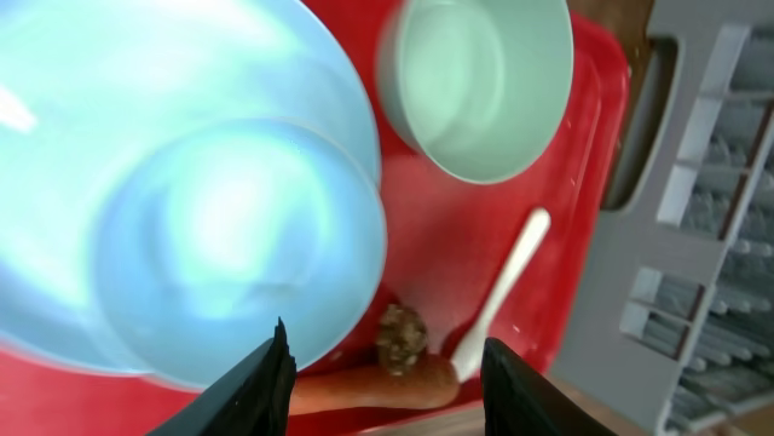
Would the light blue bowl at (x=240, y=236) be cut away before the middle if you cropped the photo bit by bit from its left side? yes
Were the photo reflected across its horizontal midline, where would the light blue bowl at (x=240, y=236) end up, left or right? left
